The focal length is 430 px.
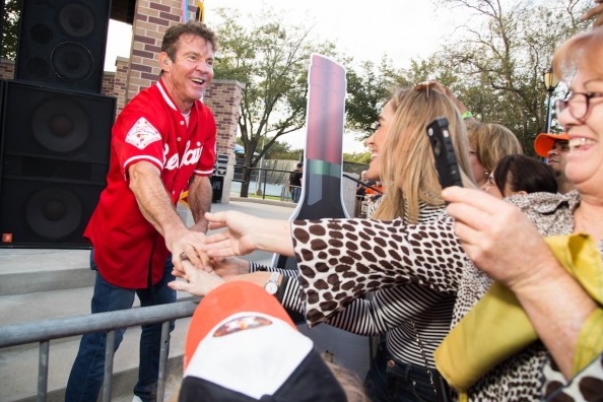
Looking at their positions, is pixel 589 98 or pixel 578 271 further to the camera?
pixel 589 98

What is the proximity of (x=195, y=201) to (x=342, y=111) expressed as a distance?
3.77 ft

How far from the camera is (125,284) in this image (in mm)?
2160

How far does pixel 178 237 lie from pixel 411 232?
97 centimetres

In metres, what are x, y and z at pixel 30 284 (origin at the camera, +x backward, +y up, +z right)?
(-3.41, -0.67, -2.16)

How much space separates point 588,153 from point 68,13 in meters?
4.69

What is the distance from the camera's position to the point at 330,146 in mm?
2814

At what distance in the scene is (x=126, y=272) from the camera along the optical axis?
7.09 ft

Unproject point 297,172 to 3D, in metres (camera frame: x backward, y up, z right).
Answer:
(-17.13, 1.16, -0.14)

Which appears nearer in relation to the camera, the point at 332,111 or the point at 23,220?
the point at 332,111

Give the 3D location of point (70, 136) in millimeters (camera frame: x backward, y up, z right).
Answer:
(-4156, 626, -2243)

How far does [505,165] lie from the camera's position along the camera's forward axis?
2.40 m

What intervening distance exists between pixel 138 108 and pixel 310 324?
1528mm

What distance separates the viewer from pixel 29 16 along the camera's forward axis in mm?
4047

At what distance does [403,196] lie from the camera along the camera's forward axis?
1.54 meters

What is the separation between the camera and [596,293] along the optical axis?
0.63 metres

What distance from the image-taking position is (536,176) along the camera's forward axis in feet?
7.47

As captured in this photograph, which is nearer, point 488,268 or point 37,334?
point 488,268

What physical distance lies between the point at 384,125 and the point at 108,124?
333 centimetres

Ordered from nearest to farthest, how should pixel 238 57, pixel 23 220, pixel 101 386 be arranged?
pixel 101 386 < pixel 23 220 < pixel 238 57

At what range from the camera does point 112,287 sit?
2.16m

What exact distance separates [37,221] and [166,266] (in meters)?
2.35

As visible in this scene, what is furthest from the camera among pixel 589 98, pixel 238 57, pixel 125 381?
pixel 238 57
